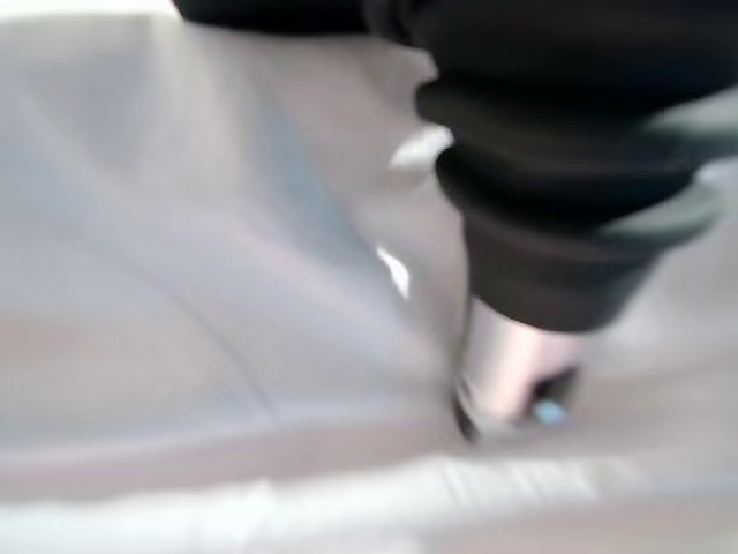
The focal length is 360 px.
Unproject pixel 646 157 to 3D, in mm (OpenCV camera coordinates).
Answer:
(48, -25, 65)

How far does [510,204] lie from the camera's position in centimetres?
8.4

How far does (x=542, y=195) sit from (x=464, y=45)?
34 mm

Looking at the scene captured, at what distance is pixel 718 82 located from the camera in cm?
5.7

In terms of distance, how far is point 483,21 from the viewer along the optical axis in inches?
2.53

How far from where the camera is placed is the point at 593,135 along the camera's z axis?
65 millimetres

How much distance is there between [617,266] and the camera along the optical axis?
0.12 meters

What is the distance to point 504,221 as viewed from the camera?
86 millimetres

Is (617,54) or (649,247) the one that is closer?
(617,54)

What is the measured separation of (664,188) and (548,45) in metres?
0.04

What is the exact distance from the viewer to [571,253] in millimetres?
82

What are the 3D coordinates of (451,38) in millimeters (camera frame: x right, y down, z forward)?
(14, -50, 70)

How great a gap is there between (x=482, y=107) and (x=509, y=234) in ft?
0.10

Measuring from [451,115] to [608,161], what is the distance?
3.3cm

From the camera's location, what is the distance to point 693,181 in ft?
0.33

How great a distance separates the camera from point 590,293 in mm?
128

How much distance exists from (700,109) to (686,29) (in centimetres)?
1.4

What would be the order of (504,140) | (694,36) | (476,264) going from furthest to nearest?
(476,264)
(504,140)
(694,36)

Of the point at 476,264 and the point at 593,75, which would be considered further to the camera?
the point at 476,264

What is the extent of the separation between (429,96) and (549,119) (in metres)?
0.03

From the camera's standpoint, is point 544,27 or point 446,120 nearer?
point 544,27

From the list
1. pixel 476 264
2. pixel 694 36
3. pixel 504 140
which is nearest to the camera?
pixel 694 36

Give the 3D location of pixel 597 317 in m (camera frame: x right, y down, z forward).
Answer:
(0.084, 0.008, 0.138)
